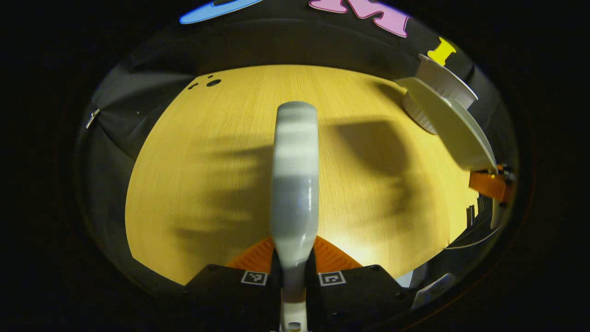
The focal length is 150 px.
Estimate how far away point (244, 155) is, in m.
0.220
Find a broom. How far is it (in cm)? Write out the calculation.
Position in the image: (295, 184)
Opposite edges: (270, 216), (318, 217)
Size in pixels = sqrt((318 - 270)**2 + (217 - 216)**2) = 48 px
True size ~ 3.5 cm
Depth = focal length * true size / size in pixels = 150 * 3.5 / 48 = 10.9 cm
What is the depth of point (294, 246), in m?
0.092
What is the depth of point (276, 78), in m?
0.355
